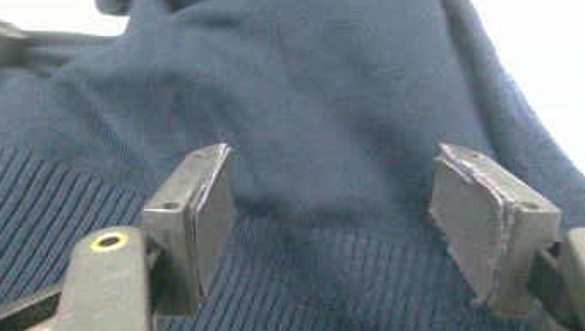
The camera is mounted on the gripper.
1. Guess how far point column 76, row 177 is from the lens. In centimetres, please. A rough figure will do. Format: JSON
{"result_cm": 18}
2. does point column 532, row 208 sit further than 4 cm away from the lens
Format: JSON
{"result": true}
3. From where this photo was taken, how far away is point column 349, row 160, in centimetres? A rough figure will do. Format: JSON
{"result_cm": 18}
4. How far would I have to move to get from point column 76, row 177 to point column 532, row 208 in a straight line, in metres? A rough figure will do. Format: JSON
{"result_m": 0.18}
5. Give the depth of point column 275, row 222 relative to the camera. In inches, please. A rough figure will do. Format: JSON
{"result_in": 7}
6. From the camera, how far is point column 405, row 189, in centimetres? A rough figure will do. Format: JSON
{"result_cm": 17}
